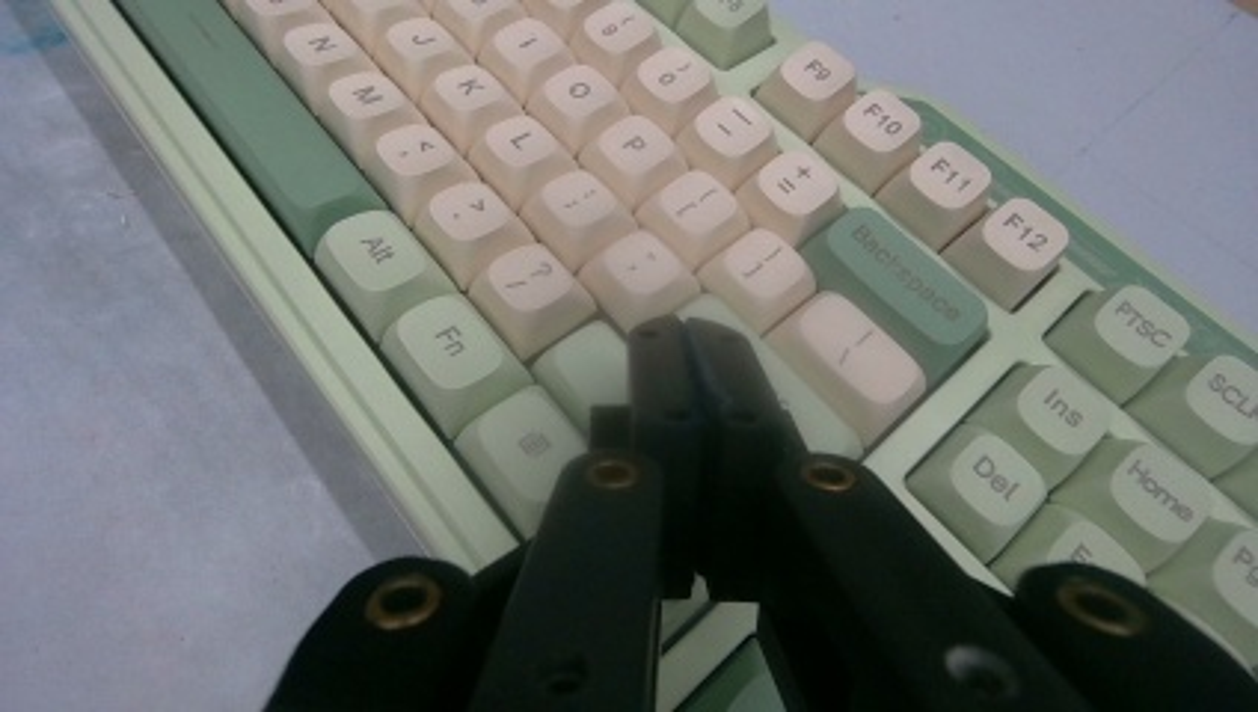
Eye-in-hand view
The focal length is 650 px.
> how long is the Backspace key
about 0.034 m
